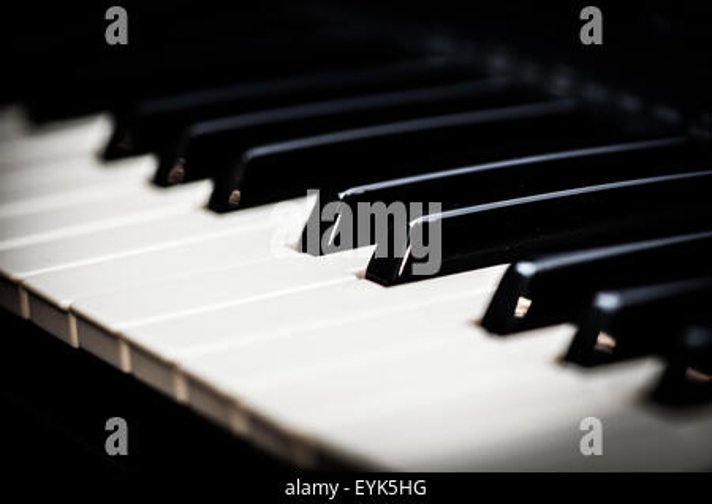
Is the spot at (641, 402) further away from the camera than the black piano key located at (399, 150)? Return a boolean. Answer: false
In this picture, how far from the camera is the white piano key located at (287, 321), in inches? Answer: About 9.8 inches.
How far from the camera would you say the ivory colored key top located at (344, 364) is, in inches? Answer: Roughly 9.2 inches from the viewpoint.
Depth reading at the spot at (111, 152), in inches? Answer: Roughly 13.6 inches from the viewpoint.
